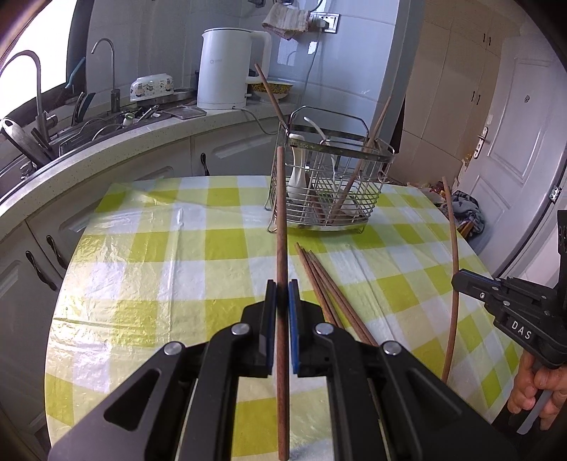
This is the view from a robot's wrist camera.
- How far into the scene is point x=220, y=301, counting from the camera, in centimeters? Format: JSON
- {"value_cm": 23.1}
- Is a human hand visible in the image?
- Yes, a human hand is visible at the right edge.
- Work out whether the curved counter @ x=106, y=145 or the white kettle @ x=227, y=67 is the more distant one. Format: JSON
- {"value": "white kettle"}
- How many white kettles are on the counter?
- One white kettle.
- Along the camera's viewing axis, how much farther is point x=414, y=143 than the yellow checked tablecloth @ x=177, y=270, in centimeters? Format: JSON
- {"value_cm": 168.9}
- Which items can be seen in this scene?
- The scene contains a checked tablecloth, a wire basket, several long wooden sticks, a white kettle, a sink with taps, a white door, black gripper parts and a person's hand.
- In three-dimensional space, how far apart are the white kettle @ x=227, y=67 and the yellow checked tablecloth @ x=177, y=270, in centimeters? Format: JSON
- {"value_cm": 52.9}
